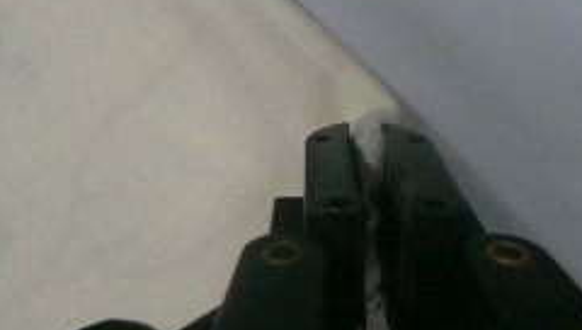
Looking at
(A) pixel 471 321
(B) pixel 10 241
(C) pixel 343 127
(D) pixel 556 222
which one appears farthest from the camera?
(B) pixel 10 241

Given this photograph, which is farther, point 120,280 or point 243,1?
point 243,1

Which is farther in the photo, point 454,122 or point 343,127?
point 454,122

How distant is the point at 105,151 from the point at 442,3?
110mm

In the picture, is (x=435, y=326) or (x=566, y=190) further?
(x=566, y=190)

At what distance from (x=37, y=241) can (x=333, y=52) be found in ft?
0.32

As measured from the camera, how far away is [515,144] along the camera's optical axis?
13.8 centimetres

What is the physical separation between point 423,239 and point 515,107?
0.08 m

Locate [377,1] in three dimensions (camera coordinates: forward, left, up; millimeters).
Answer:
(160, -27, 51)

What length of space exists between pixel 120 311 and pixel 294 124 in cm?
6.1

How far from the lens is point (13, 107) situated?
171mm

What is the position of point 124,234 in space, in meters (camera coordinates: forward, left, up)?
(0.140, 0.043, -0.018)

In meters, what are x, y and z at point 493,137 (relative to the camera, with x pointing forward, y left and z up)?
(0.139, -0.055, 0.008)

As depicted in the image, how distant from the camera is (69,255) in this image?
0.14 m

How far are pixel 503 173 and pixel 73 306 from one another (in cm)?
11.3

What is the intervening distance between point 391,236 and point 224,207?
0.06m

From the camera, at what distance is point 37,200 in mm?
155

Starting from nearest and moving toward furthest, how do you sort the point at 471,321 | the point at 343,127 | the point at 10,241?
the point at 471,321 → the point at 343,127 → the point at 10,241

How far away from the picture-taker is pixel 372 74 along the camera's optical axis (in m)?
0.15

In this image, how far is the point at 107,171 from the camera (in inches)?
6.00

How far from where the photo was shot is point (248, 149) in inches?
5.43

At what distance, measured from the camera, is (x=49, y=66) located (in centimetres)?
17.4

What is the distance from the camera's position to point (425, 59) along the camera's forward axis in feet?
0.49
